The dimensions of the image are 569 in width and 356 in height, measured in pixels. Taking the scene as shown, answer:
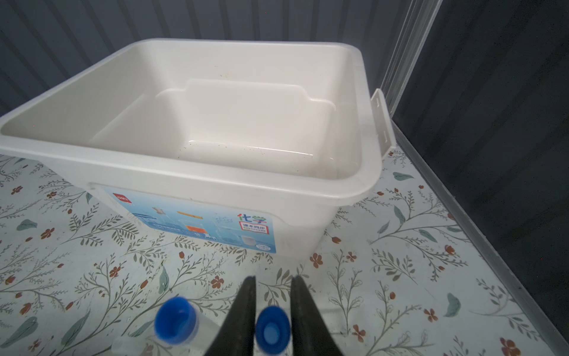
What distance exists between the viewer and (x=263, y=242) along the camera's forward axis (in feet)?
0.746

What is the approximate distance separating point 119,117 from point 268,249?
0.264 meters

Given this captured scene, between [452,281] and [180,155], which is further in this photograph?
[180,155]

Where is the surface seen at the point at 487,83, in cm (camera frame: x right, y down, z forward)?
(31.4, -12.2, 29.1)

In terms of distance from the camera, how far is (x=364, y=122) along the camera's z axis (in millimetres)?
154

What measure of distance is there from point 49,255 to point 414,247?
500 millimetres

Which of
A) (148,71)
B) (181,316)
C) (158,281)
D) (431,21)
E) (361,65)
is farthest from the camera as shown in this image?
(431,21)

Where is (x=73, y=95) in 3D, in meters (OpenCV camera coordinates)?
(-0.226, -0.082, 0.224)

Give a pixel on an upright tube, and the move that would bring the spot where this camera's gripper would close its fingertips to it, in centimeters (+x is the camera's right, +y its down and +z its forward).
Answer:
[273, 329], offset (0.1, 0.7, -1.6)

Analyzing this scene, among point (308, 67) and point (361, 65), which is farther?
point (308, 67)

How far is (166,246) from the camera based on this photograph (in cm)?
27.9

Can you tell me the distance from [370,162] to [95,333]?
325mm

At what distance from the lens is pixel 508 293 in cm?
22.6

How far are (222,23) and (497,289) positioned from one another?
1.790 feet

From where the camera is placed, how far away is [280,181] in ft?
0.397

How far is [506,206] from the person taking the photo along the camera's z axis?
0.934 feet

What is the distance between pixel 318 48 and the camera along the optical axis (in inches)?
10.34

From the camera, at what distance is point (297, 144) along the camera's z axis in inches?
14.37
